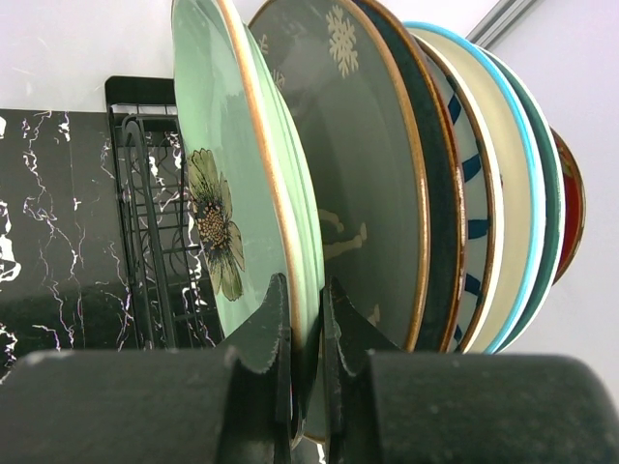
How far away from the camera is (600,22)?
1.384 feet

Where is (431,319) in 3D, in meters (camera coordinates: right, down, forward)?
(0.039, 0.027, 0.123)

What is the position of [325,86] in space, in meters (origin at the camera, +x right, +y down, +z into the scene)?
(0.005, -0.061, 0.153)

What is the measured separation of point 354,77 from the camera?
5.30 inches

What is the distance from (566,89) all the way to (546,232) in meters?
0.413

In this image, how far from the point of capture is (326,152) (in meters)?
0.159

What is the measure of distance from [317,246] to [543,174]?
96 mm

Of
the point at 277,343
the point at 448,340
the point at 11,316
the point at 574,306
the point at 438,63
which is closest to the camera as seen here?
the point at 277,343

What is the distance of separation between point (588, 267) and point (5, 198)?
26.94 inches

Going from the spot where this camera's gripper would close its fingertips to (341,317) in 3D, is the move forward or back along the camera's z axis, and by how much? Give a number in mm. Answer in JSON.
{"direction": "back", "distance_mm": 50}

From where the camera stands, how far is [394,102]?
118 millimetres

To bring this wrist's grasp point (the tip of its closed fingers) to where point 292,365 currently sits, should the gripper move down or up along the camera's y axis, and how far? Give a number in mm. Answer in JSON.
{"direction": "down", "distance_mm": 18}

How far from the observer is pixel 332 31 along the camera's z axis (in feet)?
0.466

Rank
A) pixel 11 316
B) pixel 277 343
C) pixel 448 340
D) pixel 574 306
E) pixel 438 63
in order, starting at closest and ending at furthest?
pixel 277 343 < pixel 448 340 < pixel 438 63 < pixel 11 316 < pixel 574 306

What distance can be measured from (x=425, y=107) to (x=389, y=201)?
3.1cm

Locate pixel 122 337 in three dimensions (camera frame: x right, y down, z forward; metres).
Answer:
(-0.210, 0.112, 0.413)

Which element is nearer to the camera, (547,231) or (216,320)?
(547,231)

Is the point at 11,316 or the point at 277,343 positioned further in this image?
the point at 11,316

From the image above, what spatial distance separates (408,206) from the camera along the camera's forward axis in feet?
0.387

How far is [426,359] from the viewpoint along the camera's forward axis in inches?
1.32

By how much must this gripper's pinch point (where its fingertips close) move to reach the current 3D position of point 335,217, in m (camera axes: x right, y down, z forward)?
(0.011, -0.027, 0.010)

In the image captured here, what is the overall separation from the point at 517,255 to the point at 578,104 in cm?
41.9

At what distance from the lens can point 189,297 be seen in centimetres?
45.7

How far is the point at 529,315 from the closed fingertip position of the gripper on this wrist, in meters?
0.104

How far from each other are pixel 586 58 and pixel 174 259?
545 mm

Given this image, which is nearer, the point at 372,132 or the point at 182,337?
the point at 372,132

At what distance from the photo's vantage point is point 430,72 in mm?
117
